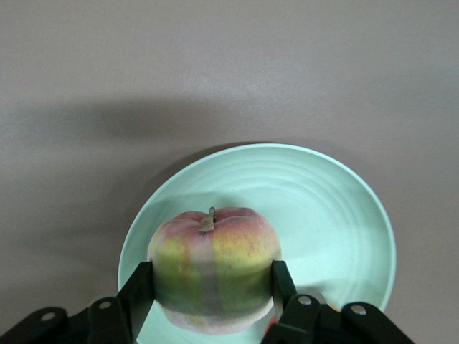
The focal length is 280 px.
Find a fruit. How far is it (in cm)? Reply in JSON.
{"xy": [212, 258], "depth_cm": 13.8}
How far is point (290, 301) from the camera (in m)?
0.115
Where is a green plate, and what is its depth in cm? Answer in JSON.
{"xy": [328, 220], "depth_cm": 24.0}
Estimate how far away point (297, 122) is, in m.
0.223
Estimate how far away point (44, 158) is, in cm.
20.9
